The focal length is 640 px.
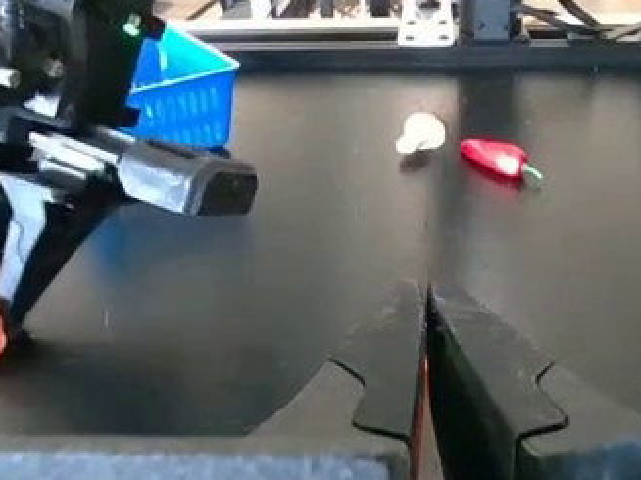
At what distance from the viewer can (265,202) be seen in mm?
364

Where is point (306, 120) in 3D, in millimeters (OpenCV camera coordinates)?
(-9, -87, 461)

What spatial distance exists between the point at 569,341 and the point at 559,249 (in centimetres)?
6.6

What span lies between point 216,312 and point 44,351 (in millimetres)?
71

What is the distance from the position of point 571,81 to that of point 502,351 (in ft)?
1.544

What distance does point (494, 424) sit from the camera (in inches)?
2.61

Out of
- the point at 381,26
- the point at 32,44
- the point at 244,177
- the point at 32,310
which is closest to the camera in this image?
the point at 32,44

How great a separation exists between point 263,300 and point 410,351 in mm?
215

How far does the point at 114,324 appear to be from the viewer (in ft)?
0.929

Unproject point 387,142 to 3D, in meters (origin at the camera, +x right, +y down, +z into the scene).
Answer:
(0.045, -0.065, 0.418)

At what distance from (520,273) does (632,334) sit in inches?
2.24

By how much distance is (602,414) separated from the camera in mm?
62

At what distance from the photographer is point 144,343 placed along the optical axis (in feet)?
0.890

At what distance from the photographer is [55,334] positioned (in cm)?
28.2

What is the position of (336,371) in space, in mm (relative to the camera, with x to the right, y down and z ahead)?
(2, 15, 72)

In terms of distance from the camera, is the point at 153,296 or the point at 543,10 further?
the point at 543,10

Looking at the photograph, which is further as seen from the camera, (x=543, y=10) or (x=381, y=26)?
(x=381, y=26)

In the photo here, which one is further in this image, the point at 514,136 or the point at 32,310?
the point at 514,136

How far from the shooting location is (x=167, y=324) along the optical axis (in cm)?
28.0

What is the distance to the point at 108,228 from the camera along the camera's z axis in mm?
354

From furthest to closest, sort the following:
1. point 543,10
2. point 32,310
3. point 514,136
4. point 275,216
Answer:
point 543,10, point 514,136, point 275,216, point 32,310

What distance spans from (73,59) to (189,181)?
0.063 meters

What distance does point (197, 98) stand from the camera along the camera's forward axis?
0.403 m
